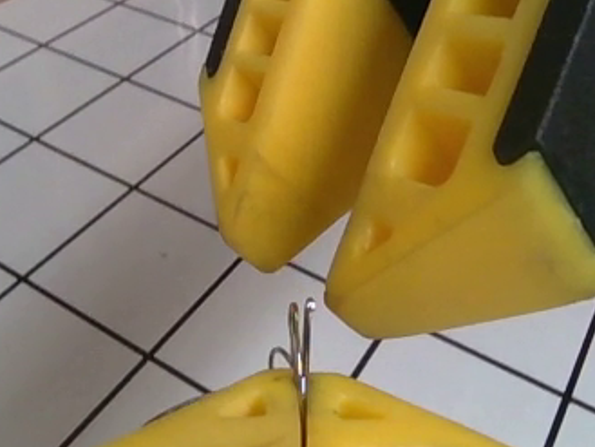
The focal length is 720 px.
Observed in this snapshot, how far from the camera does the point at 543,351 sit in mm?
406

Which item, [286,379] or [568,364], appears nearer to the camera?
[286,379]

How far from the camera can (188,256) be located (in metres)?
0.452

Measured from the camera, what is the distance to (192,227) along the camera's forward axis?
1.539 ft

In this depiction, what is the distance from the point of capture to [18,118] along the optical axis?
0.550 metres

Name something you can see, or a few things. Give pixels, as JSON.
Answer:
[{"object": "keyring", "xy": [299, 348]}]

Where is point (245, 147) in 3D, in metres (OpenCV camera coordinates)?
(-0.009, -0.014, 0.128)

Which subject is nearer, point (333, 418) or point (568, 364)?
point (333, 418)

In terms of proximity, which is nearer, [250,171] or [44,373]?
[250,171]

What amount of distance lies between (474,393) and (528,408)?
28 mm

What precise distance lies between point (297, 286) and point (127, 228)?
0.392 ft

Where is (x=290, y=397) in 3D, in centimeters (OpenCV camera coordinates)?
(-0.1, 2.0, 8.5)

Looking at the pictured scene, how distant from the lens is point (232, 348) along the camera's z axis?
15.85 inches

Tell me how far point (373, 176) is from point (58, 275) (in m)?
0.370

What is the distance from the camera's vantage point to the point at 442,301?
106 millimetres

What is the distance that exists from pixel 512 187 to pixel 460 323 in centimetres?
3.1

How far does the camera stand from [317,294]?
432 millimetres

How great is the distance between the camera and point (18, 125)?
1.785 ft
